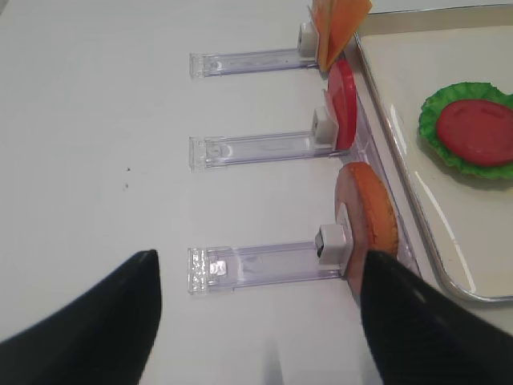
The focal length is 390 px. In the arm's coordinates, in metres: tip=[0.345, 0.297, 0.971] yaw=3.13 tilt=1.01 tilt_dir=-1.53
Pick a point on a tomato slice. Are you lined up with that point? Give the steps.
Tomato slice: pixel (474, 128)
Where the gripper would land if it went straight down: (278, 379)
Error right in the image ≈ 0.193 m
Error up in the image ≈ 0.203 m
Image right, in the arm's axes = (cos(yaw), sin(yaw)) = (cos(3.13), sin(3.13)) = (-1.000, 0.012)
Image up, in the arm's axes = (-sin(yaw), cos(yaw)) = (-0.012, -1.000)
Move = error right · image right + error up · image up = 0.193 · (-1.000, 0.012) + 0.203 · (-0.012, -1.000) = (-0.195, -0.201) m
Target = tip + move = (0.345, 0.297) + (-0.195, -0.201) = (0.150, 0.096) m
Distance to move = √((-0.195)² + (-0.201)²) = 0.280 m
Lined up (within 0.02 m)? 0.280 ≥ 0.02, so no
